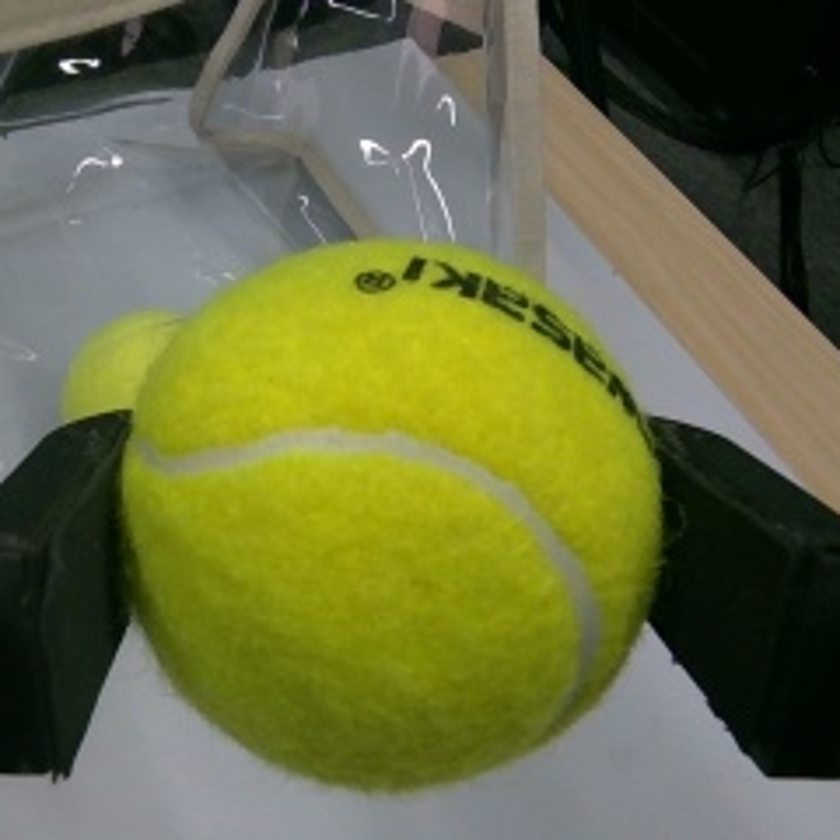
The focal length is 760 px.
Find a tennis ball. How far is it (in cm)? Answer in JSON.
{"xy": [393, 474], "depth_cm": 7.0}
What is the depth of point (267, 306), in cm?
8.3
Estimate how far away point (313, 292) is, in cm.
8.2
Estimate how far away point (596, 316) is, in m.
0.360
